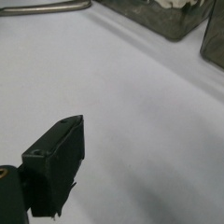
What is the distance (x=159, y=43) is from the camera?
20.4 centimetres

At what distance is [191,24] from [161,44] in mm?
36

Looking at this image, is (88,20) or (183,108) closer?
(183,108)

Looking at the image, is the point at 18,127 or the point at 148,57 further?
the point at 148,57

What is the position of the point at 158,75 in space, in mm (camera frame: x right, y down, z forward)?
(42, -34, 181)

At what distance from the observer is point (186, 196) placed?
0.123 metres

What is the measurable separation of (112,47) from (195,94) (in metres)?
0.098

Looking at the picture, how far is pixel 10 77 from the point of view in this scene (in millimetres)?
209

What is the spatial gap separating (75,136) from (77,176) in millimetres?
68

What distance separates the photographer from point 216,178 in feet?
0.409

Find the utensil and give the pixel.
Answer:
[18,9]

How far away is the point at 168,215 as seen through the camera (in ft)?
0.391

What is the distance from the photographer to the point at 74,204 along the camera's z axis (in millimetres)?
133

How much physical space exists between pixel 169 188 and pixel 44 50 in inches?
7.24

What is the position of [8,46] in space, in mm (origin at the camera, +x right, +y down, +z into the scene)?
(-112, -73, 237)

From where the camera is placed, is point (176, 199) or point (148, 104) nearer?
point (176, 199)

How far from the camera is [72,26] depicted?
241mm

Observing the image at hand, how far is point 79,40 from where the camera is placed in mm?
225
